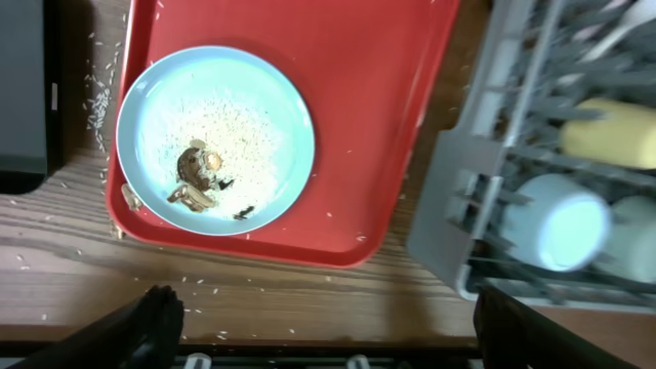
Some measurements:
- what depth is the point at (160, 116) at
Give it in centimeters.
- 31.9 centimeters
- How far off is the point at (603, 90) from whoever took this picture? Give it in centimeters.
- 39.5 centimeters
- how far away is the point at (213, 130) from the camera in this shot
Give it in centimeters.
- 33.2 centimeters
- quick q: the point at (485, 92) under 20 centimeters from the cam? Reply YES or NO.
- NO
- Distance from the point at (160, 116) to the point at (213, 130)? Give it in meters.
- 0.051 meters
